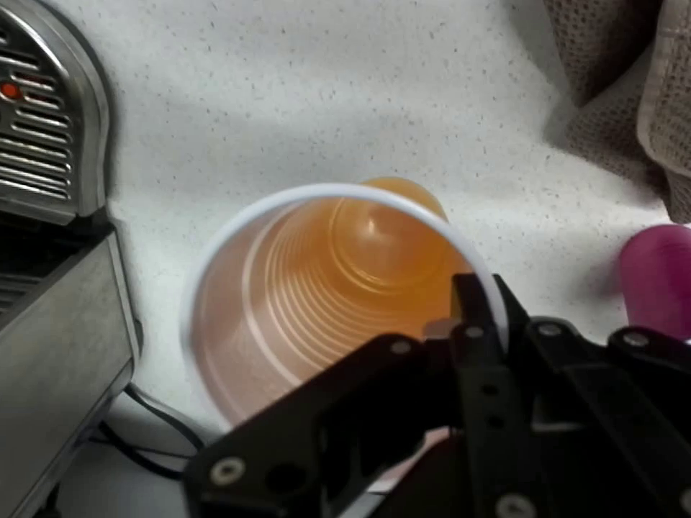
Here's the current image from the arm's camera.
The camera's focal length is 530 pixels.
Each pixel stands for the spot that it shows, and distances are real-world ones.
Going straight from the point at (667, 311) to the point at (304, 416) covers 0.262 m.
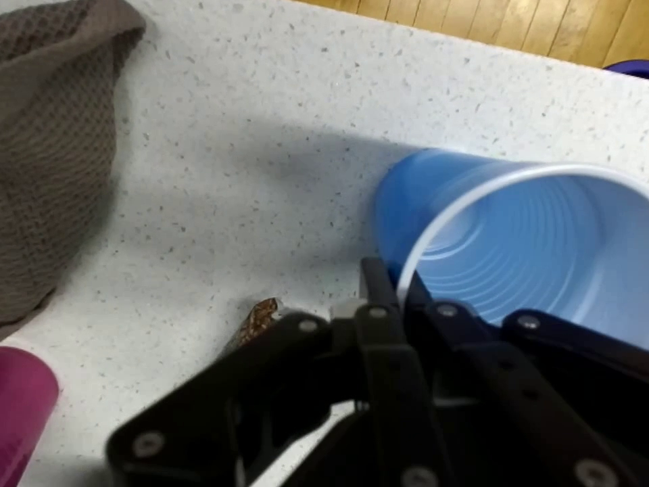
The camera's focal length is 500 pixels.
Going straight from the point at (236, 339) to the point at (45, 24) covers 0.179 m.
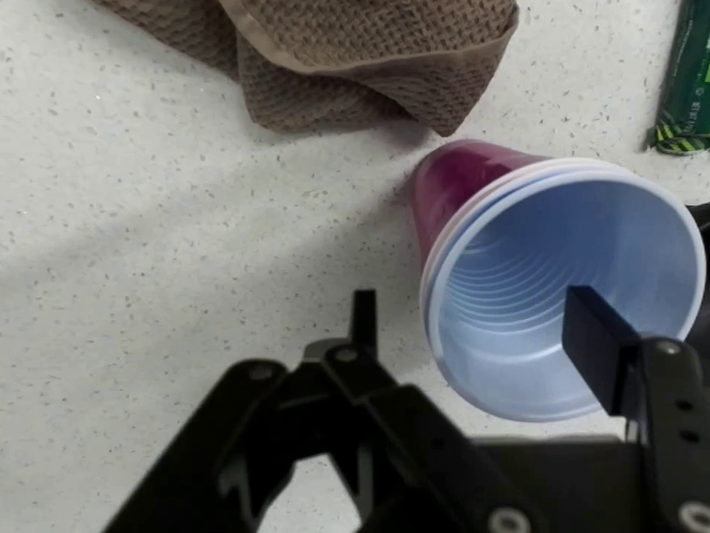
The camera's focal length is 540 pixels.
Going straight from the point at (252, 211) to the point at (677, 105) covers 0.226 m.
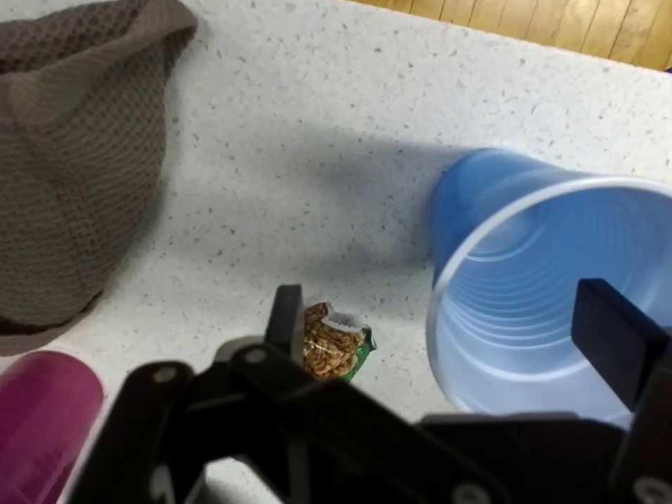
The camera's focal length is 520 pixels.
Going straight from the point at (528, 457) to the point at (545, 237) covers 0.169 m.
